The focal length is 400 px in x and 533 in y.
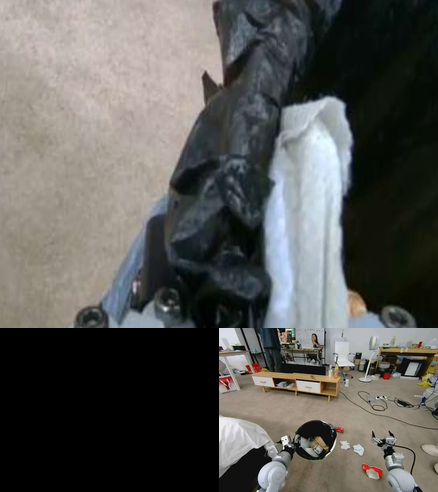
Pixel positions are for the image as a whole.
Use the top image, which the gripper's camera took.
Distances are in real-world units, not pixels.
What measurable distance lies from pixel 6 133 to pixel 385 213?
570 millimetres

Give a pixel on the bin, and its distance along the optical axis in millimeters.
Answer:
[430, 164], 209 millimeters

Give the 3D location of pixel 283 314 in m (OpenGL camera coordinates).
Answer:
(0.015, -0.027, -0.093)

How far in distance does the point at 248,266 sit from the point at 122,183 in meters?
0.60

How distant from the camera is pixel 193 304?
9.7 cm

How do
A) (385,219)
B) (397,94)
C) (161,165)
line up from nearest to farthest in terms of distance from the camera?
(397,94) → (385,219) → (161,165)

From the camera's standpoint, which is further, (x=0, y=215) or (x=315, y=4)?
(x=0, y=215)

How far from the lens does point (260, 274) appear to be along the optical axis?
0.316 feet

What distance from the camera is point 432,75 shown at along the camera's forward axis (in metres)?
0.19

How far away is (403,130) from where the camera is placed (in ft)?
0.67

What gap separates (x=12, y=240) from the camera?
20.14 inches

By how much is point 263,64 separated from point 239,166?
2.6 centimetres

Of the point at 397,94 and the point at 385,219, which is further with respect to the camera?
the point at 385,219

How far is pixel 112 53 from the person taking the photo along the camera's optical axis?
0.86m

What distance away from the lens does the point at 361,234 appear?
0.23 metres

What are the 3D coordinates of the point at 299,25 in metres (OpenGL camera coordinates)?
(0.024, 0.030, -0.124)

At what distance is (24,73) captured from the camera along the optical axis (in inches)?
26.96

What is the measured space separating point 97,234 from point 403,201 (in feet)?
1.56
